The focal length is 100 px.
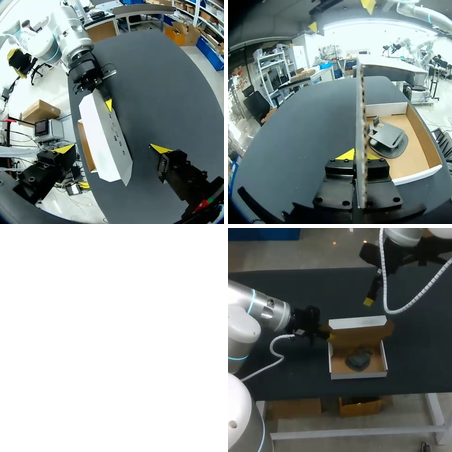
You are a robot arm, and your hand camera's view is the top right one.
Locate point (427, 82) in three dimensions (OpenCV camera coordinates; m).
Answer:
(1.621, -0.602, 1.248)

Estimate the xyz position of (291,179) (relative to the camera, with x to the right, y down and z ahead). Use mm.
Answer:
(-119, 149, 167)

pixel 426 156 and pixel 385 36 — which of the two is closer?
pixel 426 156

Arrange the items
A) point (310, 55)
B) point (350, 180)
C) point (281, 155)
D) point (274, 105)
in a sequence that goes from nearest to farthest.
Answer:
point (350, 180) → point (281, 155) → point (274, 105) → point (310, 55)

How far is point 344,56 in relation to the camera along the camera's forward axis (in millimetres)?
4111

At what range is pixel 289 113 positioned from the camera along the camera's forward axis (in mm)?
436

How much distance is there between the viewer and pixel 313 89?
0.650 m

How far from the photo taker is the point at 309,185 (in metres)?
0.153

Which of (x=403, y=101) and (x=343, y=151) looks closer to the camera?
(x=343, y=151)

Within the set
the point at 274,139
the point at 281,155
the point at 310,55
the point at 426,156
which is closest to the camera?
the point at 426,156

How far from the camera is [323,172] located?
17.4cm

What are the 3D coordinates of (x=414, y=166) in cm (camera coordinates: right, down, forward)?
(14.0, 10.9, 13.0)

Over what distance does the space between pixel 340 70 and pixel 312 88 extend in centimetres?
363.9

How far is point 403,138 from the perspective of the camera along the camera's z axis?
0.189 m

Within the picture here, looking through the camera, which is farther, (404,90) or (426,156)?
(404,90)

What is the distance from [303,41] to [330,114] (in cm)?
473.7

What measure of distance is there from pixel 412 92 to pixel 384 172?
1676 millimetres

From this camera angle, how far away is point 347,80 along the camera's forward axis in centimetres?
66.1

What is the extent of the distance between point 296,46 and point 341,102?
4.081 m

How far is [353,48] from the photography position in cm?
379.7

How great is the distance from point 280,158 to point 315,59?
4.924 meters

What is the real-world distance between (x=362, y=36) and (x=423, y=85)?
3567 millimetres

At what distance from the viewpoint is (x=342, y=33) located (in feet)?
11.340
